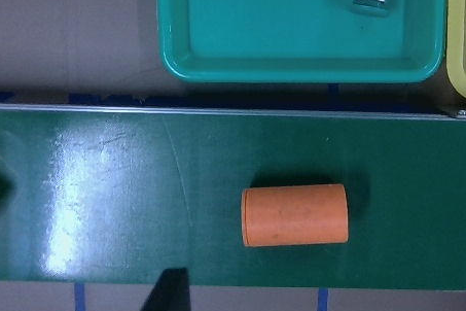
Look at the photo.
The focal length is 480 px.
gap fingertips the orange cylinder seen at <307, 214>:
212 millimetres
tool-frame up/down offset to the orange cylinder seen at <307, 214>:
51 millimetres down
